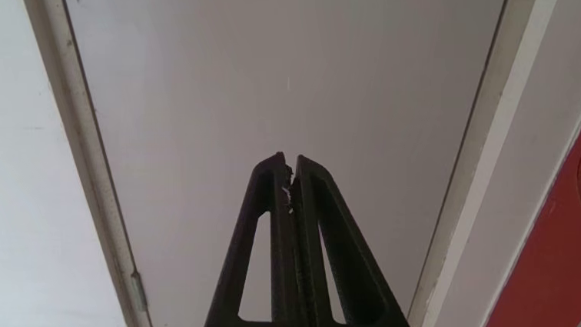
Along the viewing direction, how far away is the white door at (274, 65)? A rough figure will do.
approximately 634 millimetres

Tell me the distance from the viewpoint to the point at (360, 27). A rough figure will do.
approximately 613 millimetres

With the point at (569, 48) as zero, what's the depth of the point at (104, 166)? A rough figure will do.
approximately 112 millimetres

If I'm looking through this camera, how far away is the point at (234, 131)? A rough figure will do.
approximately 692 millimetres

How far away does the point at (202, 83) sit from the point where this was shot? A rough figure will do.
approximately 646 millimetres

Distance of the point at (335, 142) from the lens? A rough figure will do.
approximately 714 millimetres

